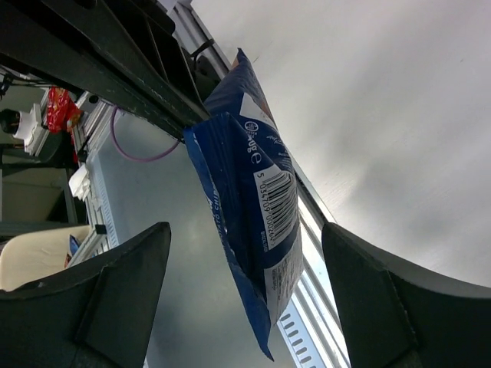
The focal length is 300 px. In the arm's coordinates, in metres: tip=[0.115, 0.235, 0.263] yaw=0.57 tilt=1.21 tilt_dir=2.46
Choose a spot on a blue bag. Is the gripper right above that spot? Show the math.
Blue bag: pixel (238, 151)
Going straight down, the gripper lands at: (390, 241)
Error right in the image ~ 0.028 m (measured parallel to the ground, though from here the point appears left of the landing spot)
Error up in the image ~ 0.024 m
Image right, in the arm's axes = (cos(yaw), sin(yaw)) = (cos(0.57), sin(0.57)) = (0.842, 0.540)
Image up, in the arm's axes = (-sin(yaw), cos(yaw)) = (-0.540, 0.842)
Move = error right * image right + error up * image up = 0.028 * (0.842, 0.540) + 0.024 * (-0.540, 0.842) = (0.011, 0.035) m
Target = tip + move = (0.115, 0.235) + (0.011, 0.035) = (0.126, 0.270) m
Distance to move = sqrt(0.011**2 + 0.035**2) = 0.037 m
Lined up (within 0.02 m)? 0.037 >= 0.02, so no
